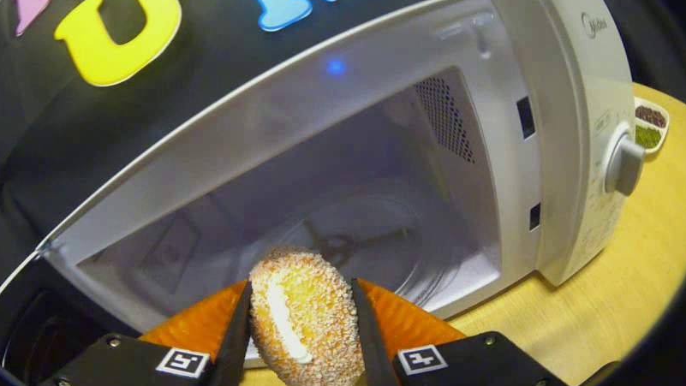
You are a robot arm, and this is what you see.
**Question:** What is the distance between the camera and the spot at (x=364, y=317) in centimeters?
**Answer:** 10.6

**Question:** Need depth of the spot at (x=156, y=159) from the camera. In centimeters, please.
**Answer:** 8.6

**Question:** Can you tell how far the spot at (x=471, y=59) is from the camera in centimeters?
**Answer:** 8.5

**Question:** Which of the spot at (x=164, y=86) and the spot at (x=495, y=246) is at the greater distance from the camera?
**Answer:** spot at (x=164, y=86)

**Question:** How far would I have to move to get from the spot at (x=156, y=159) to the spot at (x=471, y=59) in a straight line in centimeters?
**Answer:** 13.0

